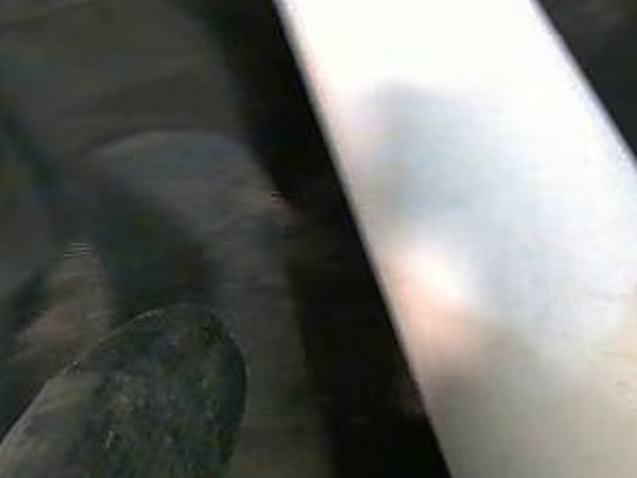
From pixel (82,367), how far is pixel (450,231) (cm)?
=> 5.1
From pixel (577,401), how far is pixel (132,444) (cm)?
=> 5.0
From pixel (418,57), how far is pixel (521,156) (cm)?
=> 2.4
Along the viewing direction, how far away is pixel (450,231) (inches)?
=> 4.5
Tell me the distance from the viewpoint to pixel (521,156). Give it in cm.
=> 11.4
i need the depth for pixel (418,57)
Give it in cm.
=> 12.7
